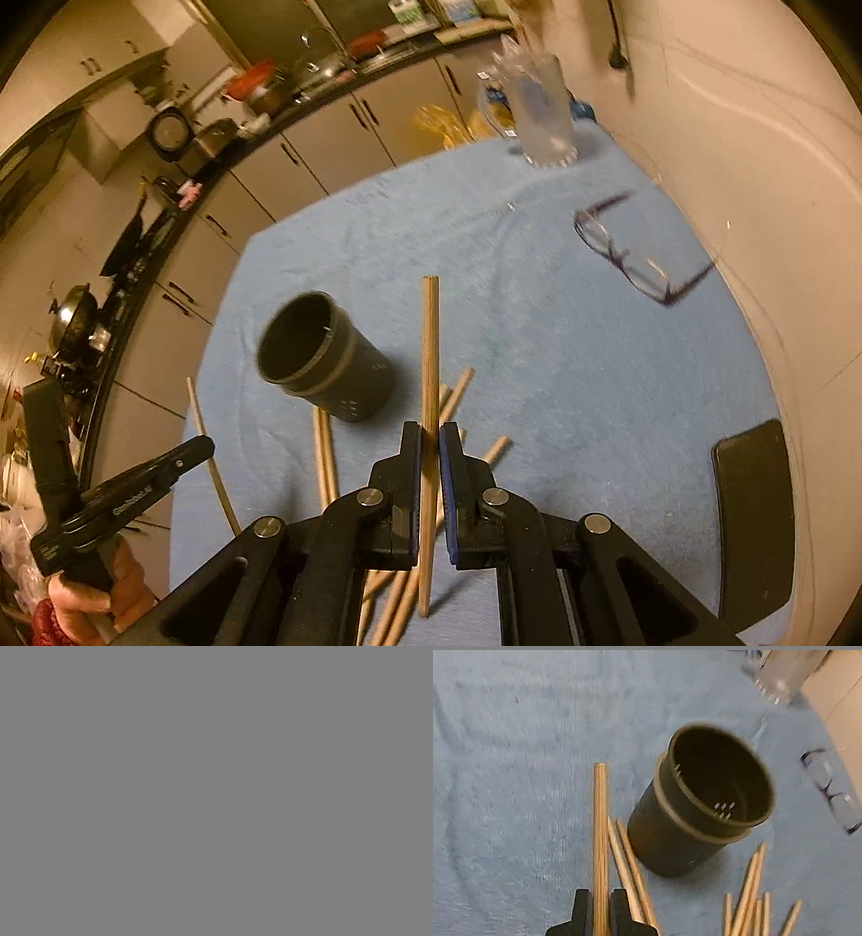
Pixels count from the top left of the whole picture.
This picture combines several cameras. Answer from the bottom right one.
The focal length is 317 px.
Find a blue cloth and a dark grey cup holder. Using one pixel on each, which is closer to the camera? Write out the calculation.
Blue cloth: pixel (481, 793), depth ≈ 25.5 cm
Dark grey cup holder: pixel (700, 804), depth ≈ 17.3 cm
Depths: 17.3 < 25.5
Closer to the camera: dark grey cup holder
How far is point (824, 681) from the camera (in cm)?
56.9
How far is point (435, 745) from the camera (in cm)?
26.7
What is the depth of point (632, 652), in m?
0.41
